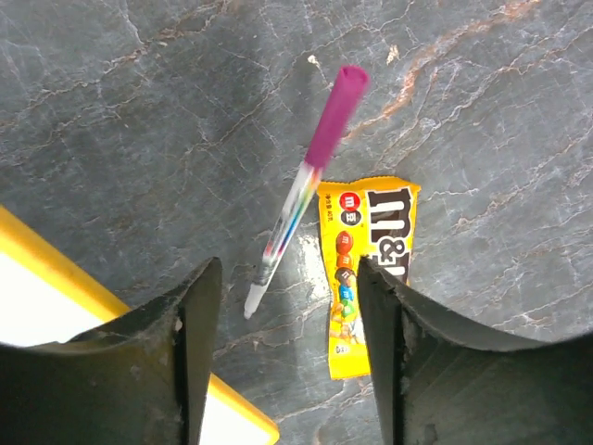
Input: What is the distance between the camera and the spot at x=78, y=263 in millimeters? Return JSON.
Output: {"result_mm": 227}
Input: Give the depth of the spot at x=132, y=177 relative to the camera. Answer in millimeters. Return JSON.
Output: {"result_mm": 217}
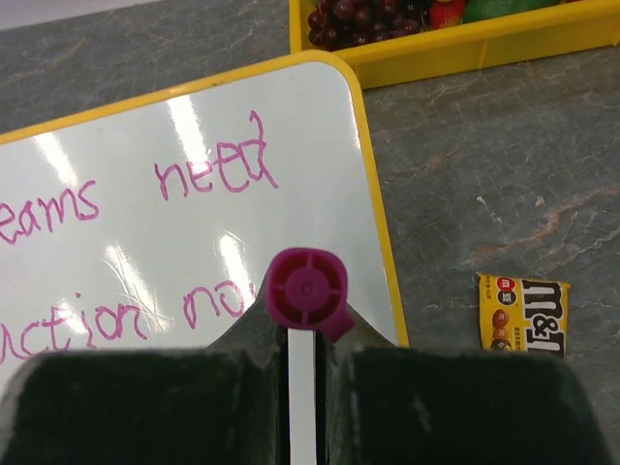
Input: What is the distance between the camera and the spot at x=256, y=90 in millimeters? Return JSON.
Output: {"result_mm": 204}
Input: Give the depth of the spot at x=78, y=214 relative to the camera. Answer in millimeters. Return JSON.
Output: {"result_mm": 230}
